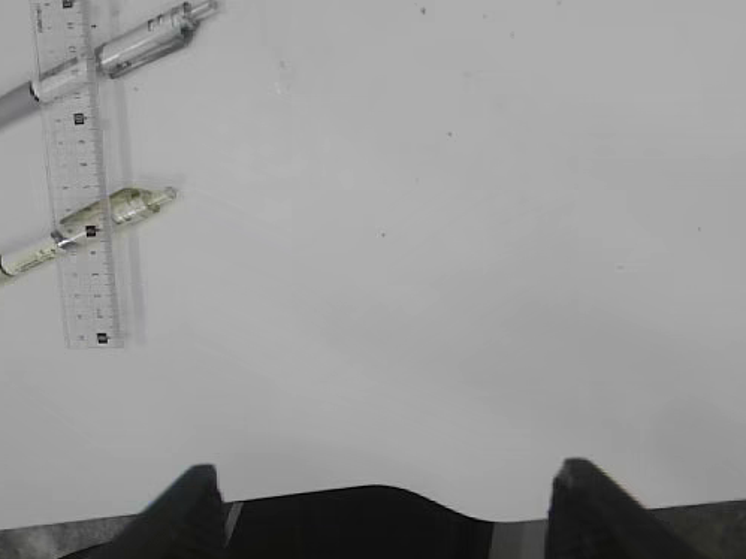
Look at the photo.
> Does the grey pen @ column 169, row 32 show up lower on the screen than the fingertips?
No.
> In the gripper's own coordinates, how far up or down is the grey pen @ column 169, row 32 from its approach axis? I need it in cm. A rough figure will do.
The gripper should go 6 centimeters up.
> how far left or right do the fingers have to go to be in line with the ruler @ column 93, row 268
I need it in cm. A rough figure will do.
About 13 centimeters to the left.
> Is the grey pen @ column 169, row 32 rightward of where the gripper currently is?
no
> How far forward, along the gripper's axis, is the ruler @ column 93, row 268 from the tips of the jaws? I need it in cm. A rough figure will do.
23 centimeters or so.
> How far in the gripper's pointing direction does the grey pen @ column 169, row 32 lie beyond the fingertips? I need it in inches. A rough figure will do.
Estimated 10 inches.
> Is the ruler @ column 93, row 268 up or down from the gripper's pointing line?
Move the gripper down.
